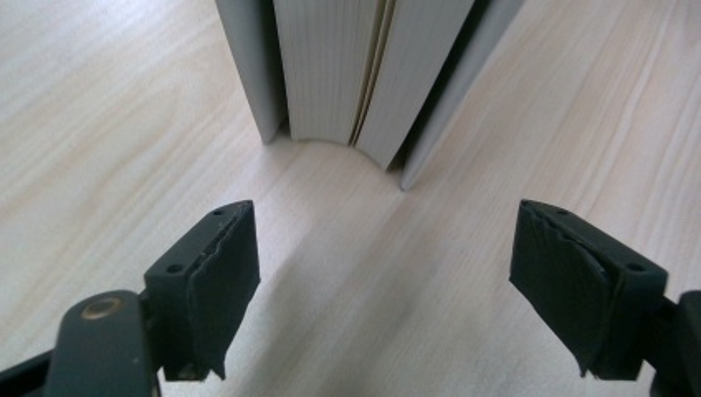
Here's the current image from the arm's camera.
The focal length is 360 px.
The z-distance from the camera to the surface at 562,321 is 0.08 m.
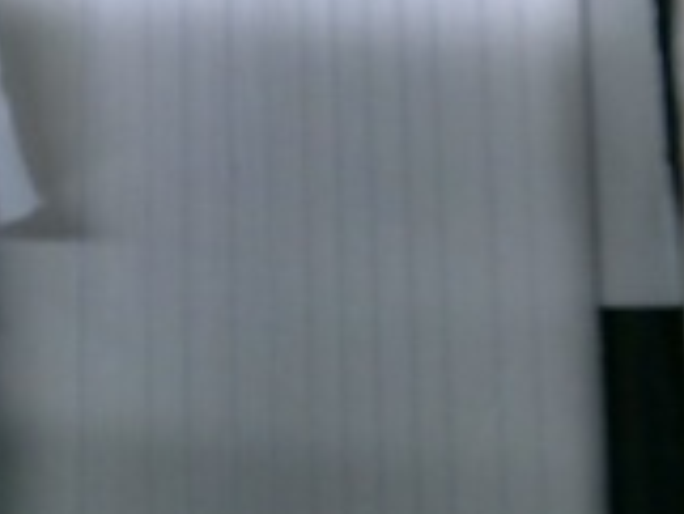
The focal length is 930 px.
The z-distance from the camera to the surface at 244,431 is 0.06 m.
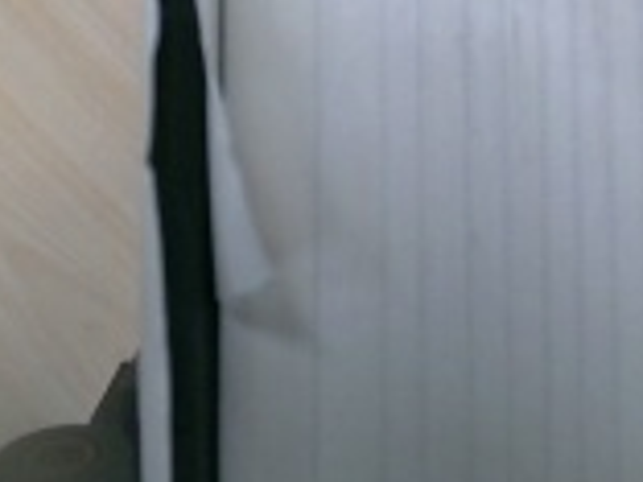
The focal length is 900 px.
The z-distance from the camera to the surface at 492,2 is 0.06 m.
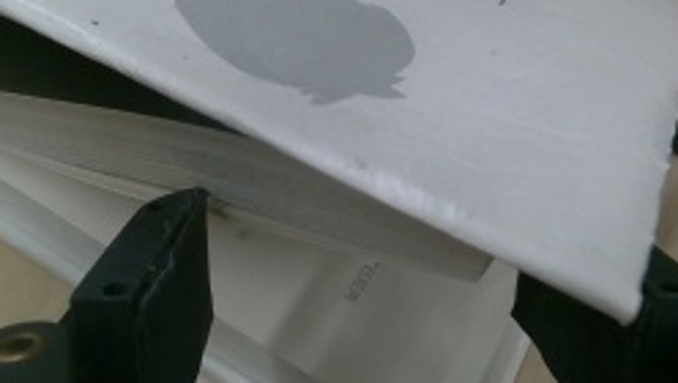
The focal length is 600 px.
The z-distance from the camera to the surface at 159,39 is 0.07 m.
